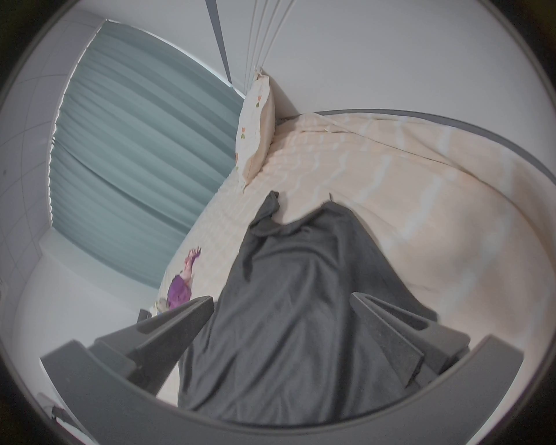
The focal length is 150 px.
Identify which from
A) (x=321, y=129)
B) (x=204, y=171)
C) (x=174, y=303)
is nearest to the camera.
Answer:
(x=321, y=129)

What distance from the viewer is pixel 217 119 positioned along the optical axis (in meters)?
1.175

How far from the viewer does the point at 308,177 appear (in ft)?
0.984

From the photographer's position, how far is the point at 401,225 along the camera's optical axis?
5.02 inches

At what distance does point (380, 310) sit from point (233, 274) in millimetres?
265

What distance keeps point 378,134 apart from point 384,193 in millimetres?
117

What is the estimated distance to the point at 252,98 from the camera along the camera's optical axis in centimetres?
43.4

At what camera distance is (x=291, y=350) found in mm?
138

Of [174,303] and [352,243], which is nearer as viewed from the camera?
[352,243]

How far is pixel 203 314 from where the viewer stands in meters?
0.076

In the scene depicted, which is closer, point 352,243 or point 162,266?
point 352,243

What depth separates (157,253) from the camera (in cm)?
177.7

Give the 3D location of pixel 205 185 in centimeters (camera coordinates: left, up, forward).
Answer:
(76.6, 39.8, 148.5)

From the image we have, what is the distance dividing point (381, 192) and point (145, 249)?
2.546 metres

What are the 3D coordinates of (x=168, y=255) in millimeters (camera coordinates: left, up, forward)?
(1571, -472, 1849)

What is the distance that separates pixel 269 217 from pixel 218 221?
41.7 centimetres

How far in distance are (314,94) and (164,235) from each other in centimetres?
213.6

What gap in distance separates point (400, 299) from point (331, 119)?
375mm

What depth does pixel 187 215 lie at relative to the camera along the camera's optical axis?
5.298 ft

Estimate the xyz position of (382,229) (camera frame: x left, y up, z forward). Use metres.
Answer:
(-0.113, -0.007, 0.141)

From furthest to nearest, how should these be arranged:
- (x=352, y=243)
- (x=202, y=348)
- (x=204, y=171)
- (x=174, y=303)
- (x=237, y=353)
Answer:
(x=204, y=171) > (x=174, y=303) > (x=202, y=348) > (x=237, y=353) > (x=352, y=243)

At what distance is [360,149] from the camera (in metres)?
0.227

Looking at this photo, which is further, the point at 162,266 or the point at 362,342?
the point at 162,266
